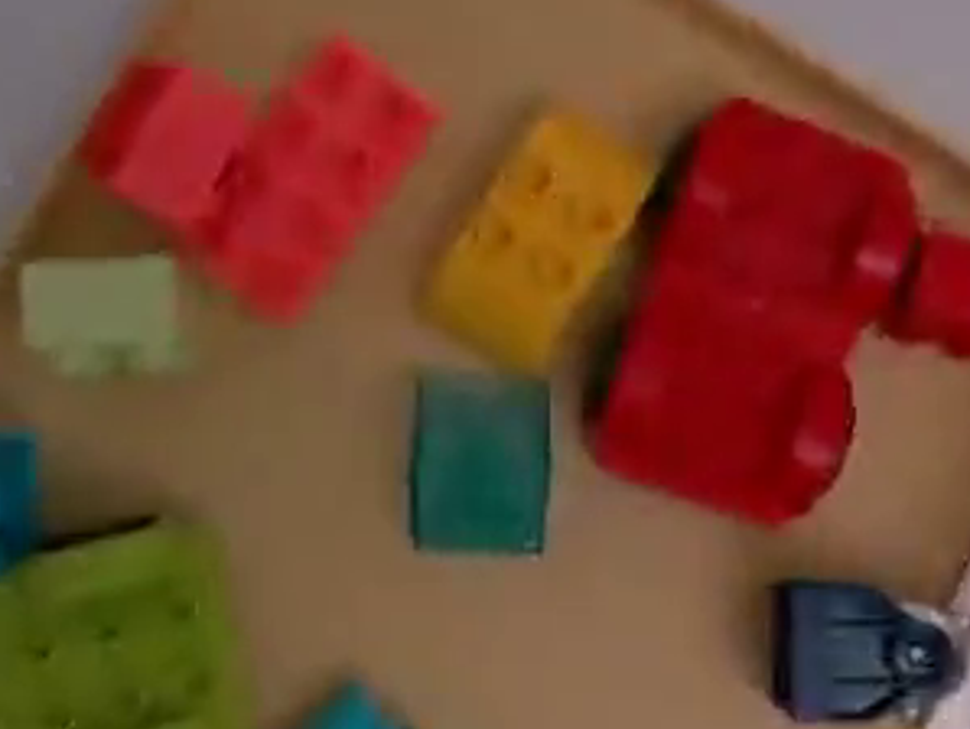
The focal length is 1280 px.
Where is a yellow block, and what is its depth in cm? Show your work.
Position in the image: (561, 203)
Edge pixels: (473, 347), (602, 132)
Apparent size = √((602 - 473)² + (347 - 132)²) = 251 px
Real size ≈ 6.0 cm
Depth = focal length · real size / apparent size = 1280 · 6.0 / 251 = 30.6 cm
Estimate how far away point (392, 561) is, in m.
0.32
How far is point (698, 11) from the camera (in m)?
0.32
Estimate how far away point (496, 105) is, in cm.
31.8
